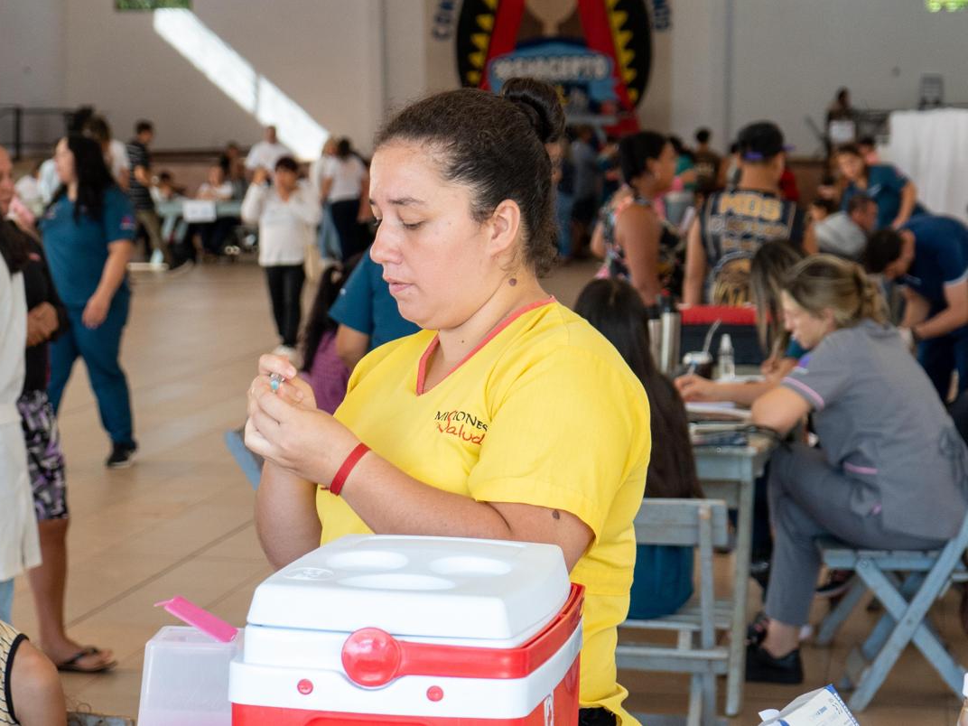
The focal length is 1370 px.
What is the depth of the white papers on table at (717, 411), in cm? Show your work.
Opposite edges: (686, 411), (749, 412)
Physical span across the view ≈ 19.3 cm
Span in pixels = √((749 − 686)² + (412 − 411)²) = 63 px
Distance from the camera = focal length × physical span ÷ span in pixels = 1370 × 19.3 ÷ 63 = 419.7 cm
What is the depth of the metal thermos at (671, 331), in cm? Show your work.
Opposite edges: (672, 296), (668, 376)
Physical span across the view ≈ 26.2 cm
Span in pixels = √((672 − 668)² + (376 − 296)²) = 80 px
Distance from the camera = focal length × physical span ÷ span in pixels = 1370 × 26.2 ÷ 80 = 448.7 cm
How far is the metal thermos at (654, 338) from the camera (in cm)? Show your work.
Opposite edges: (654, 308), (658, 369)
Physical span across the view ≈ 20.2 cm
Span in pixels = √((658 − 654)² + (369 − 308)²) = 61 px
Distance from the camera = focal length × physical span ÷ span in pixels = 1370 × 20.2 ÷ 61 = 453.7 cm
